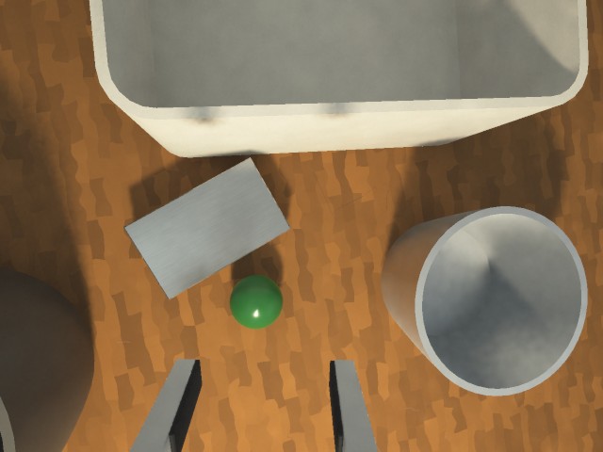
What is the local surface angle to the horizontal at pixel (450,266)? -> 0°
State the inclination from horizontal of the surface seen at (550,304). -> 84°
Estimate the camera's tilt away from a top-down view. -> 9°
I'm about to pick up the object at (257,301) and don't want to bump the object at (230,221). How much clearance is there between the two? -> 15 mm
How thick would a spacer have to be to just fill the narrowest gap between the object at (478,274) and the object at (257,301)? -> 82 mm
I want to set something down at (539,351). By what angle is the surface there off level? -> 84°
